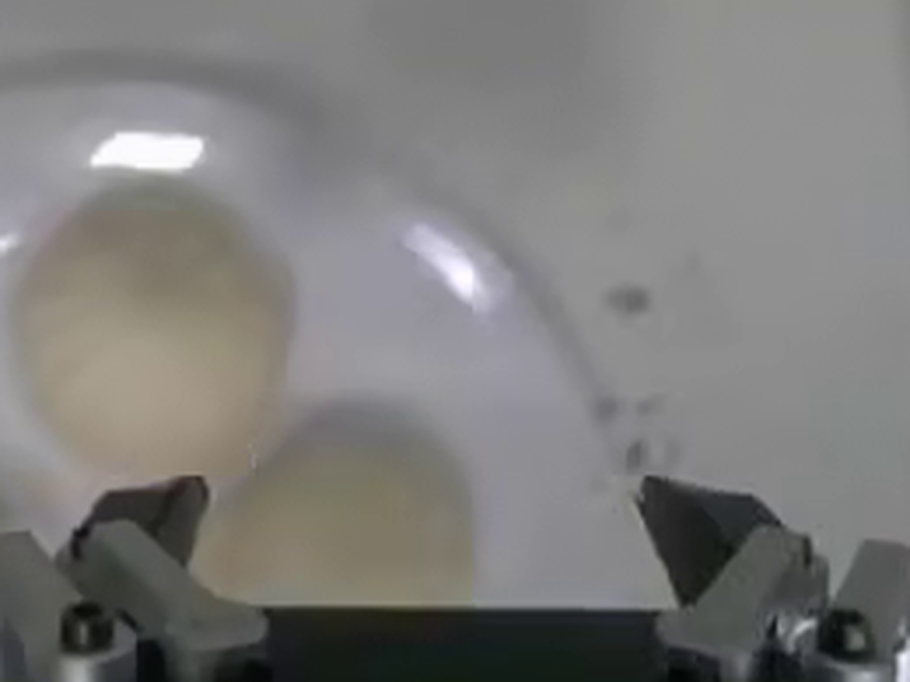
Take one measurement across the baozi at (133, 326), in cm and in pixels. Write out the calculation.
True size ≈ 8.3 cm
Edge pixels: (7, 322), (291, 331)
Size in pixels = √((291 - 7)² + (331 - 322)²) = 284 px
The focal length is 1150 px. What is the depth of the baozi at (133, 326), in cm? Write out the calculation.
Distance from the camera = focal length × true size / size in pixels = 1150 × 8.3 / 284 = 33.6 cm
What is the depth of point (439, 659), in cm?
15.1
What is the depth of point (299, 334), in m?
0.35
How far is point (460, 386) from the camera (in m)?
0.36
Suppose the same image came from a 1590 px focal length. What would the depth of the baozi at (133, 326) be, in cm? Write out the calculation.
Distance from the camera = focal length × true size / size in pixels = 1590 × 8.3 / 284 = 46.5 cm
